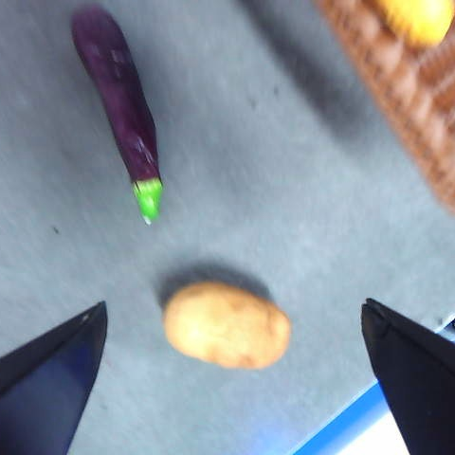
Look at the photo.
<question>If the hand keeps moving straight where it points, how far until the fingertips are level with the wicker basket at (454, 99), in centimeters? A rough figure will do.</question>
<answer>19</answer>
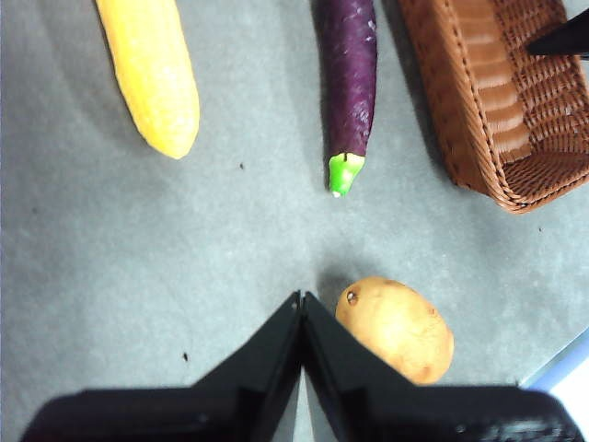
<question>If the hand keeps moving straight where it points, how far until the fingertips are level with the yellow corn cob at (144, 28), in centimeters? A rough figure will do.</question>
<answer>13</answer>
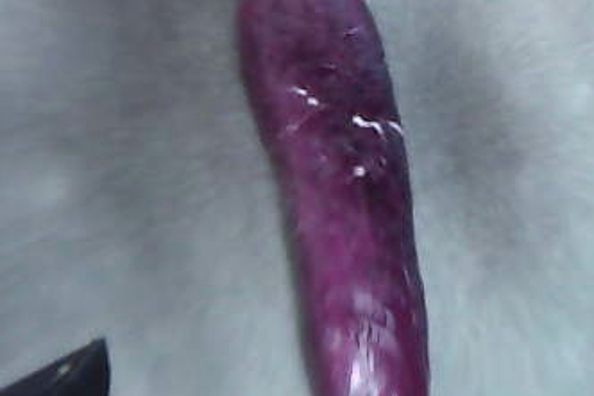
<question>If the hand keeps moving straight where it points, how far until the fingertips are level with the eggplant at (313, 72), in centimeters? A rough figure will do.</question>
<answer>10</answer>
